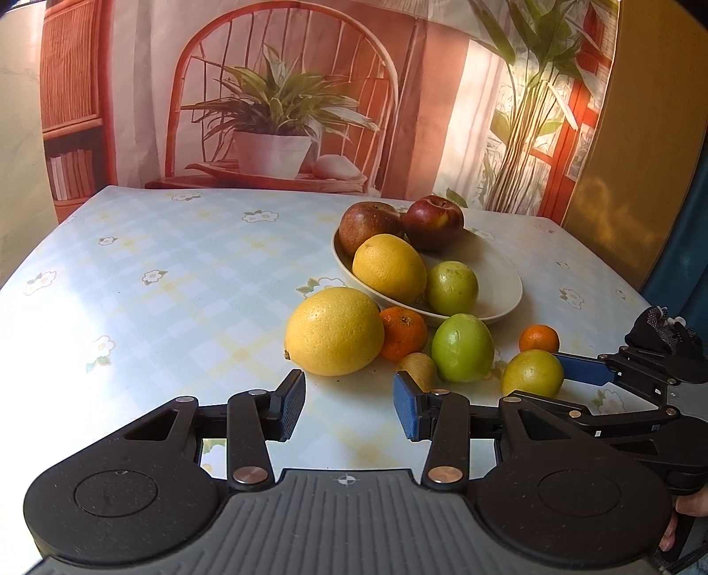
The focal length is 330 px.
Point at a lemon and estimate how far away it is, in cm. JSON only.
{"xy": [335, 330], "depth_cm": 17.7}
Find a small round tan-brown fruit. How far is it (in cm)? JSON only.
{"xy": [365, 220], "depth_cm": 27.6}
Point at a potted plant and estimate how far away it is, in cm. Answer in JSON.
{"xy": [269, 118], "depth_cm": 47.7}
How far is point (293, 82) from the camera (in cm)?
44.2
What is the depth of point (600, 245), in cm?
64.8
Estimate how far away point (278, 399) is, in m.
0.099
